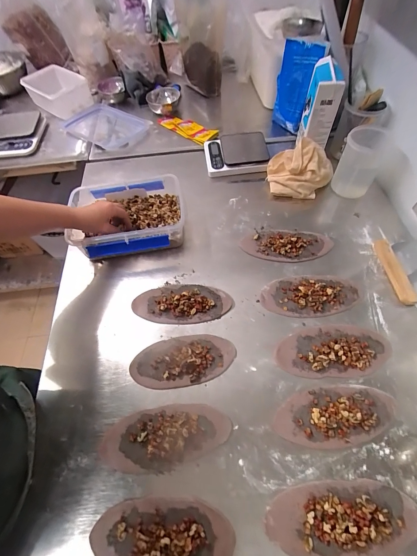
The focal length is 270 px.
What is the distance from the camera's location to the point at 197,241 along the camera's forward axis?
631mm

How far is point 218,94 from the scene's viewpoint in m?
0.938

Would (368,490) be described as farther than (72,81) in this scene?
No

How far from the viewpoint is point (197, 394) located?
0.464m

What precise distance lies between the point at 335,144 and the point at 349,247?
336mm

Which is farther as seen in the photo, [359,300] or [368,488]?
[359,300]

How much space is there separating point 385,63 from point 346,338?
0.722 m

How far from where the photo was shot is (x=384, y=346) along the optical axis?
0.480m

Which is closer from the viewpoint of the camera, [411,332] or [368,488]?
[368,488]

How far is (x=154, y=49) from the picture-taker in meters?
0.982

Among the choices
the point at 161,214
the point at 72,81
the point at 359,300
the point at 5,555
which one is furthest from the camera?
the point at 72,81

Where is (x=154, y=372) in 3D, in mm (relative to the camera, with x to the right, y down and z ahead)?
(-97, 170, 479)

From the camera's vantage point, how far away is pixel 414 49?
0.670 metres

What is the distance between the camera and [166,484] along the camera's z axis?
400 mm

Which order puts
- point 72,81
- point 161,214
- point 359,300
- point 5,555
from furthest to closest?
point 72,81, point 161,214, point 359,300, point 5,555

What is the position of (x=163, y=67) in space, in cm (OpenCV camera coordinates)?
(-17.0, -79.8, 101.0)

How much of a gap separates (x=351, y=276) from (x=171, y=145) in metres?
0.643

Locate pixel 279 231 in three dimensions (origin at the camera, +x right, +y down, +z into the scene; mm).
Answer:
(166, -109, 626)

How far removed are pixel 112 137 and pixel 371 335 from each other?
87.8 centimetres

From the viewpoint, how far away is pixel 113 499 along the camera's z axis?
394 millimetres

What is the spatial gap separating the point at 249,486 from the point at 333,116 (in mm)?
761

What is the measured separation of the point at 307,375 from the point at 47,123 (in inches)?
41.95

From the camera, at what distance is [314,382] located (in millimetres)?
460
